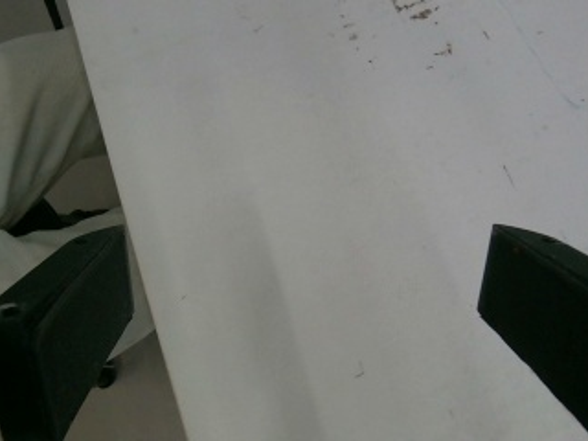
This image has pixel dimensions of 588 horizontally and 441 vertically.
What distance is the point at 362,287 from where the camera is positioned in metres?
0.237

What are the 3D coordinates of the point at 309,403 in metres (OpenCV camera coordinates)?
(0.008, 0.100, 0.218)

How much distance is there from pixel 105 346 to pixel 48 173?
0.435 meters

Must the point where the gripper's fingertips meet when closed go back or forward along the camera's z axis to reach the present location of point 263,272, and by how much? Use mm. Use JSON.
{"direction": "forward", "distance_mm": 122}

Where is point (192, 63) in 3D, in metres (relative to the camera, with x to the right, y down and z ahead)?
(-0.070, -0.107, 0.268)

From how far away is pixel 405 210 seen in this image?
0.827 ft

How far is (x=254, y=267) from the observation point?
0.773 feet

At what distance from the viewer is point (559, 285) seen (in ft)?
0.257

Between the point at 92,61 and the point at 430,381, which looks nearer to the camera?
the point at 430,381

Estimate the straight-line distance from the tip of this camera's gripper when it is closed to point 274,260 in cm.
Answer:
12.7

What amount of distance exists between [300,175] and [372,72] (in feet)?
0.298

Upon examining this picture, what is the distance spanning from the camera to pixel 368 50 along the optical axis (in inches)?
11.05

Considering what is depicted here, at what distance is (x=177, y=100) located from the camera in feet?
0.853

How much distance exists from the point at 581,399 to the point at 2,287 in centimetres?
39.9

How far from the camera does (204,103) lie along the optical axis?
0.261m

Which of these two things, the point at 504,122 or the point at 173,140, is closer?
the point at 173,140

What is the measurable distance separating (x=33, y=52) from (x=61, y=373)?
46.1 cm

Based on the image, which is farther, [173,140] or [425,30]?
[425,30]

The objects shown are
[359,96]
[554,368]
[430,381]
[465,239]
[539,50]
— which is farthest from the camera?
[539,50]

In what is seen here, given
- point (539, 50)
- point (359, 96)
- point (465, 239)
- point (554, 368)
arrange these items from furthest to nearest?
point (539, 50) → point (359, 96) → point (465, 239) → point (554, 368)

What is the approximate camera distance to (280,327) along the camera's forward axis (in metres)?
0.228

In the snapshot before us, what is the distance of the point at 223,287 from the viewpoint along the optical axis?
23.1cm

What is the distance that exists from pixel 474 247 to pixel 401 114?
0.097 metres

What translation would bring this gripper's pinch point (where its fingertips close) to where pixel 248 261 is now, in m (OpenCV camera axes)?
(-0.028, 0.018, 0.123)

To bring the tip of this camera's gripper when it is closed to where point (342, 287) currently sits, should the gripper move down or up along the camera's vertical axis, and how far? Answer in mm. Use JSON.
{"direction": "down", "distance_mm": 33}

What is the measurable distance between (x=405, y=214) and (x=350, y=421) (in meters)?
0.124

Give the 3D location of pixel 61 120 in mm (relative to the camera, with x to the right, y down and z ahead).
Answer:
(-255, -110, 419)
